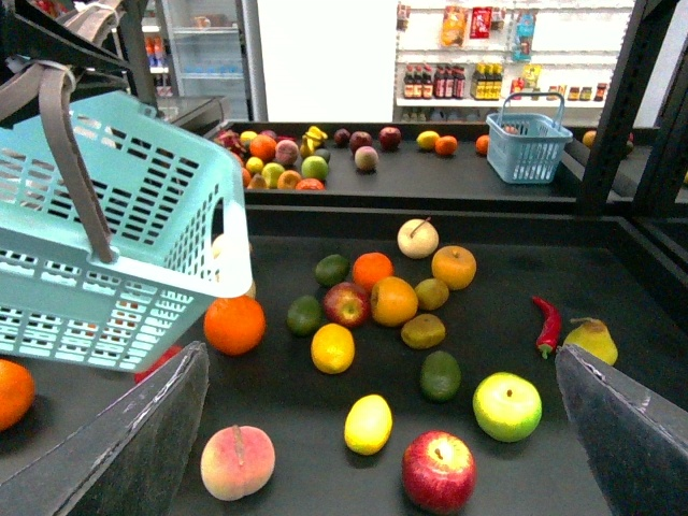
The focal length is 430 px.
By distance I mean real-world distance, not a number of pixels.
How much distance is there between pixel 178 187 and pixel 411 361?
17.30 inches

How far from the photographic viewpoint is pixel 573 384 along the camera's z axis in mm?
95

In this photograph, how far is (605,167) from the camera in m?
0.95

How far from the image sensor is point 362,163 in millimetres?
1438

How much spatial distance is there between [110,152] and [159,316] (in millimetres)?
271

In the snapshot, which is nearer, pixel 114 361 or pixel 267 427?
pixel 114 361

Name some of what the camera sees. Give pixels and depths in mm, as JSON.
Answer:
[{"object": "small blue basket", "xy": [528, 148], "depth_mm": 1301}, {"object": "pear", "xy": [591, 340], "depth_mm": 633}, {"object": "black shelf tier", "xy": [285, 478], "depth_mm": 514}, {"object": "avocado", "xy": [439, 375], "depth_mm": 605}, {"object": "red apple", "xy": [439, 471], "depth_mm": 456}, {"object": "green apple", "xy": [507, 405], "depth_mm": 540}]

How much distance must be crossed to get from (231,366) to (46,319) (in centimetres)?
30.9

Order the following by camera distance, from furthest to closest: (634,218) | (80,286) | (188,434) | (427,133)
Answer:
(427,133) > (634,218) > (80,286) > (188,434)

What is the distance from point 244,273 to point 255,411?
27.2cm

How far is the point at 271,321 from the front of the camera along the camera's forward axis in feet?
2.52

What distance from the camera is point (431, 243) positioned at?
94.4cm

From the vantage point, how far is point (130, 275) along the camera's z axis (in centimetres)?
35.5

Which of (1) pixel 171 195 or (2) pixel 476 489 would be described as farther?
(1) pixel 171 195

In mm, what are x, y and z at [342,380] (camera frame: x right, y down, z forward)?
(-3, 178, 653)

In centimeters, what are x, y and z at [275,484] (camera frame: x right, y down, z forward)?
(-8.2, 26.4, 50.9)

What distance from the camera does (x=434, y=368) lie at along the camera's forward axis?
61.4cm

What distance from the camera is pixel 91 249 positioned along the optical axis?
0.34 m
